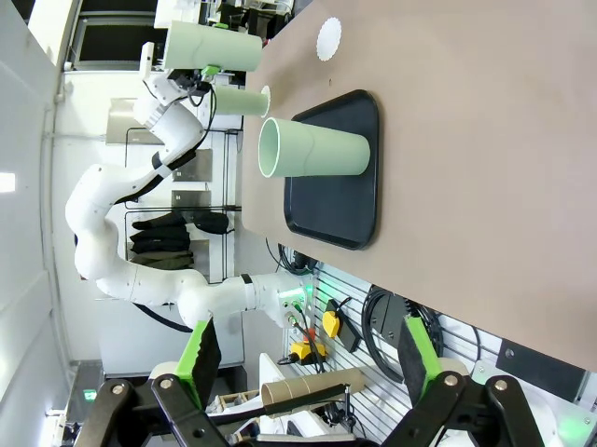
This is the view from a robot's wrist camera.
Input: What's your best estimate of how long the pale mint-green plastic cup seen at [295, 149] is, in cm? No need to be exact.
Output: 17
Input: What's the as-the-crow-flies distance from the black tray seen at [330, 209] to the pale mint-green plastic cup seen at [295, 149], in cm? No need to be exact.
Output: 21
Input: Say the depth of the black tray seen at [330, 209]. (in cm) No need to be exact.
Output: 63
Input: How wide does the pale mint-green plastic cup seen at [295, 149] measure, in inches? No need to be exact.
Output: 3
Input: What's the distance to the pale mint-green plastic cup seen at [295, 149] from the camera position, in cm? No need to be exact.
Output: 45
